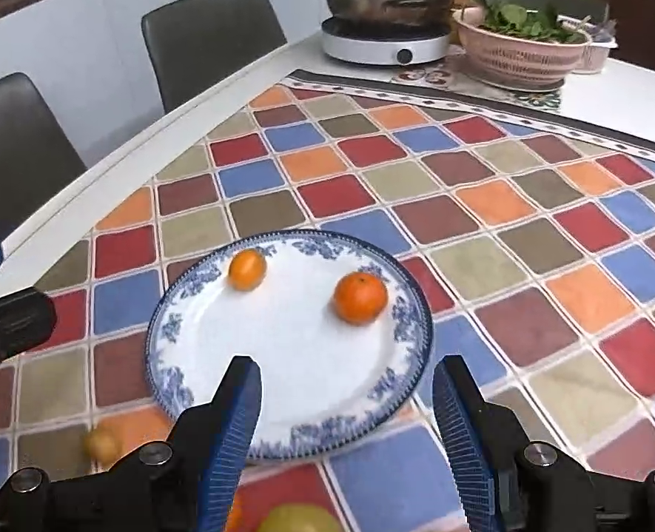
How much distance separates the camera from pixel <494, 135> in mm? Digits only. 566
How much distance separates the camera from pixel <602, 517> in mm? Digits only. 63
How much distance separates the camera from pixel <435, 429> in mm? Digits only. 283
